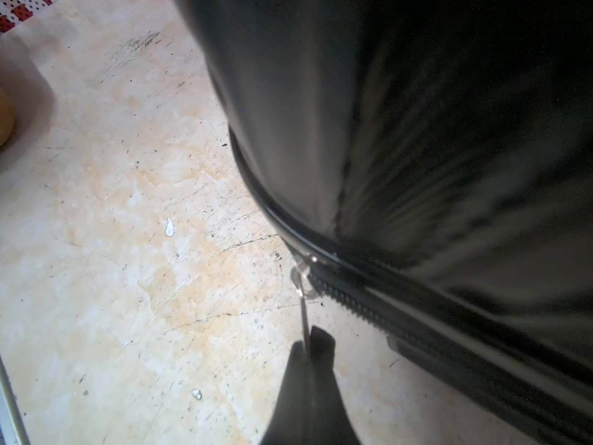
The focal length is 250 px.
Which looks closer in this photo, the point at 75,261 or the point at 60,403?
the point at 60,403

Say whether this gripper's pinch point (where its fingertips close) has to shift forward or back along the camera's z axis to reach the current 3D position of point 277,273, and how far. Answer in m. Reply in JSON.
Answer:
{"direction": "forward", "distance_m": 0.112}

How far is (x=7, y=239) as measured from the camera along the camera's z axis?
0.25 m

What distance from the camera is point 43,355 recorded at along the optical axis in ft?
0.68

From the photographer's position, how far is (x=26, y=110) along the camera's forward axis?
316mm

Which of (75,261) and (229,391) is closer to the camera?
(229,391)

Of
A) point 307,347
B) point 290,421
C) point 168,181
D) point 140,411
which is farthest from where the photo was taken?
point 168,181

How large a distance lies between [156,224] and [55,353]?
0.12 meters

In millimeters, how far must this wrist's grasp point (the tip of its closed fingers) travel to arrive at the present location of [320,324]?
98

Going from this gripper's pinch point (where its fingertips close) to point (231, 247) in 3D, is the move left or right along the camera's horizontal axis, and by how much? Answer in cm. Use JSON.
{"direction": "left", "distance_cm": 6.0}

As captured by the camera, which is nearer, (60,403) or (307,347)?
(307,347)

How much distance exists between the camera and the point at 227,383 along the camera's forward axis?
0.604ft

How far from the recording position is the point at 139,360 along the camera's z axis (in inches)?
7.78

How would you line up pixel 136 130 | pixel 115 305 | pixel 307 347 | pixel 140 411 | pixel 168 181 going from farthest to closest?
1. pixel 136 130
2. pixel 168 181
3. pixel 115 305
4. pixel 140 411
5. pixel 307 347

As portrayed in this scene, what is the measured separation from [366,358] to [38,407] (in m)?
0.25

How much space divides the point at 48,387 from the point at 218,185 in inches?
7.80

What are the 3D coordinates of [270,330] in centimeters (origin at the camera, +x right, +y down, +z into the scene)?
(-2.0, 7.7, 19.3)

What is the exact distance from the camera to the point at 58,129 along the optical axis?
0.976 feet

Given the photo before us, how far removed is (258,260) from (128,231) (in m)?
0.13

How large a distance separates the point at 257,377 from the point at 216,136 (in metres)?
0.21

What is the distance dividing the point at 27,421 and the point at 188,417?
12.6 centimetres

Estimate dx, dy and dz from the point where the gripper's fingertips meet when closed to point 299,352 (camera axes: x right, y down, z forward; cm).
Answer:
(-0.2, -0.4, -0.1)

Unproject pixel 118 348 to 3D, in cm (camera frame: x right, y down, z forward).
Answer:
(-14.1, 9.3, 20.2)

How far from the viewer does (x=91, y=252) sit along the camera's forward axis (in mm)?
235

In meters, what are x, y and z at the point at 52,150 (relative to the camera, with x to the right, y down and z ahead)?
(-0.275, -0.075, 0.286)

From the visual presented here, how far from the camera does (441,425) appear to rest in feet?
0.53

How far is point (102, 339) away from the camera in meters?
0.21
